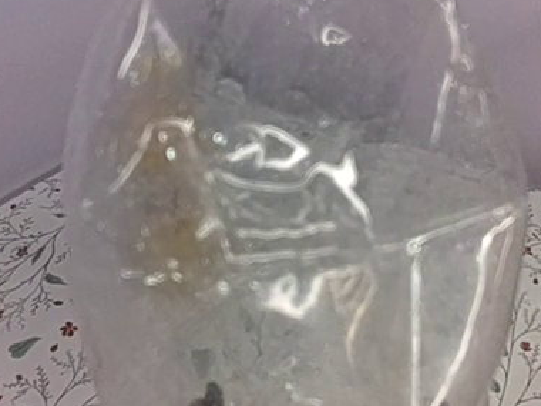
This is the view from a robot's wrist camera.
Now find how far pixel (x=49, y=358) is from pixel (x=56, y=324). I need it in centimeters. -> approx. 3.8 centimeters
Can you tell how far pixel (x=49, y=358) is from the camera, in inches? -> approx. 14.8 inches
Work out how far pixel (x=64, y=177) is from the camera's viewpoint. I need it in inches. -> approx. 23.8 inches
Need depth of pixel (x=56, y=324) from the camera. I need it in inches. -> approx. 16.0 inches
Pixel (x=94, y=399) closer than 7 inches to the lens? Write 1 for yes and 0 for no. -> 0
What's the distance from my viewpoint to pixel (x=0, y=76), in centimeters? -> approx. 52.0 centimeters
